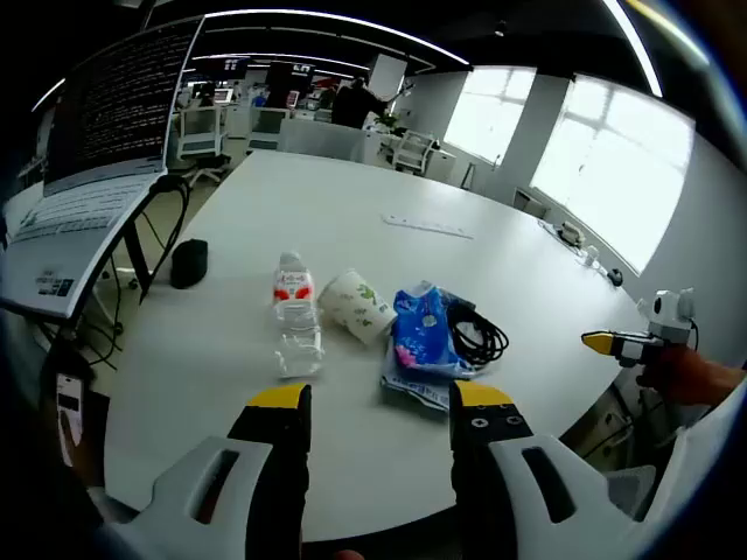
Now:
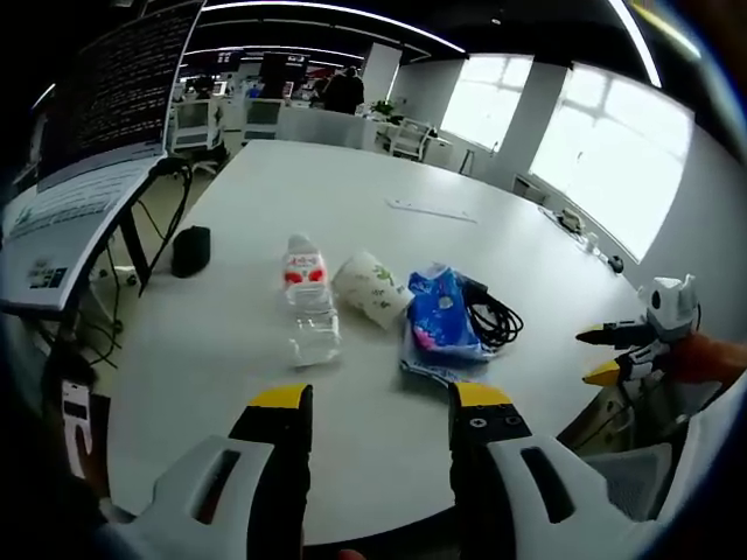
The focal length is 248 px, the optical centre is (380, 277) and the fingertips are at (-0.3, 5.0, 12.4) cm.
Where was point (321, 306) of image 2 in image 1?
[306, 322]
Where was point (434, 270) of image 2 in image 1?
[422, 288]
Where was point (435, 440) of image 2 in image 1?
[418, 451]
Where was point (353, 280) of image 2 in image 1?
[337, 299]
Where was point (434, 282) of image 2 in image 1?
[420, 301]
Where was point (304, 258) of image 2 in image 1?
[292, 276]
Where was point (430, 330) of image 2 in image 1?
[412, 348]
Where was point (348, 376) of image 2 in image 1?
[330, 389]
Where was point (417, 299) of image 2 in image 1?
[400, 317]
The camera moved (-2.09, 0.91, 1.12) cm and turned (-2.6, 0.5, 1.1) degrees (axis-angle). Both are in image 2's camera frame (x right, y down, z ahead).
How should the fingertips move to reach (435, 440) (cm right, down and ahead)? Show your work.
In image 1: (418, 451)
Lens distortion: too large to triangulate
Depth: about 19.7 cm
Right of the camera: about 5.3 cm
Down from the camera: about 15.7 cm
From the fingertips = (right, down, depth) - fingertips = (5.3, 15.7, 19.7) - (-0.3, 5.0, 12.4) = (5.6, 10.7, 7.3) cm
Would the fingertips close on that exact spot? no
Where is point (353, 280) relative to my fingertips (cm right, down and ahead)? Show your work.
In image 1: (337, 299)
Lens distortion: small
With the camera's turn undone = (337, 299) rotated by (2.6, -0.5, -1.1) degrees = (335, 289)
Disparity in x = 335 - 353 = -18 px
Pixels from centre = 335 - 380 = -45 px
Depth = (focal length * move right - pixels from centre * move ahead) / disparity = (248 * (-2.09) - (-45) * 1.12) / (-18) = (-518.32 - (-50.4)) / (-18) = -467.92 / (-18) = 26.0 cm
Right of the camera = (x - centre x) * depth / focal length = (353 - 380) * 26.0 / 248 = -2.8 cm
Down from the camera = (y - centre y) * depth / focal length = (280 - 277) * 26.0 / 248 = 0.3 cm
From the fingertips = (right, down, depth) - fingertips = (-2.8, 0.3, 26.0) - (-0.3, 5.0, 12.4) = (-2.5, -4.7, 13.6) cm
Would the fingertips close on that exact spot? no
